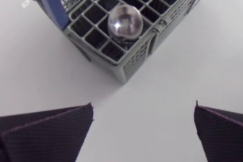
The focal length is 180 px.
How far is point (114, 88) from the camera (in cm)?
26.0
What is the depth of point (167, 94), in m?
0.26
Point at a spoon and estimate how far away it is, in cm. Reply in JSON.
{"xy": [125, 21], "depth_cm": 13.7}
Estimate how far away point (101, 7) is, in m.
0.16
